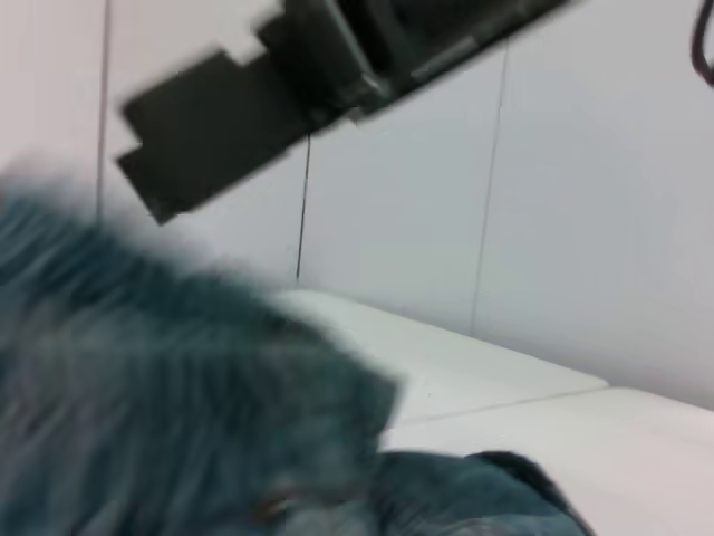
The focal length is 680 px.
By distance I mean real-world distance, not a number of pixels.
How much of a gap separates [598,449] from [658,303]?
329 mm

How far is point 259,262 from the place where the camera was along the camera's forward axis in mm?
1229

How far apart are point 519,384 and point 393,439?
0.264 m

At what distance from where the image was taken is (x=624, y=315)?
0.861 m

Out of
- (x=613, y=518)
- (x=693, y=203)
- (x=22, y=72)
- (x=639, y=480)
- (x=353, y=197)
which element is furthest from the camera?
(x=353, y=197)

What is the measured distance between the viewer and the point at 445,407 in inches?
25.02

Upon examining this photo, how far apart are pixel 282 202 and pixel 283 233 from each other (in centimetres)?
5.8

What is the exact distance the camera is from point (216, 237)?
115.4 centimetres

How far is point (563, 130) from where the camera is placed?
0.924 metres

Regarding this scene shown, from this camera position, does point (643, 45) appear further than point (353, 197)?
No

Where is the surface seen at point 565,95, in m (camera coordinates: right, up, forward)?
(0.290, 0.237, 0.923)

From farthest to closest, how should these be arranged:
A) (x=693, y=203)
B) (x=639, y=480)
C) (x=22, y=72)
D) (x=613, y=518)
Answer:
(x=22, y=72) → (x=693, y=203) → (x=639, y=480) → (x=613, y=518)

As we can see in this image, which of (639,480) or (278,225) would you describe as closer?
(639,480)

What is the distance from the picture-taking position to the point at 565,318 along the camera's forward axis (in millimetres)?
920

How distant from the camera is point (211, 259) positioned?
1153mm

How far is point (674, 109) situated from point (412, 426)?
1.728 feet

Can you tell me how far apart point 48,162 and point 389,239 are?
0.536 metres

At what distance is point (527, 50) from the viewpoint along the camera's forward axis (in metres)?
0.968

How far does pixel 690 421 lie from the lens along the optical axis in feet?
2.256

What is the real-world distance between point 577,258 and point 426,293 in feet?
0.870

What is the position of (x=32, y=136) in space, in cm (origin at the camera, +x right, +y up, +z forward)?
(-42.6, 18.1, 92.3)

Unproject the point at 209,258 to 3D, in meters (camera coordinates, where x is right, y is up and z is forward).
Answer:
(-0.237, 0.022, 1.149)

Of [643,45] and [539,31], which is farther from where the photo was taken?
[539,31]
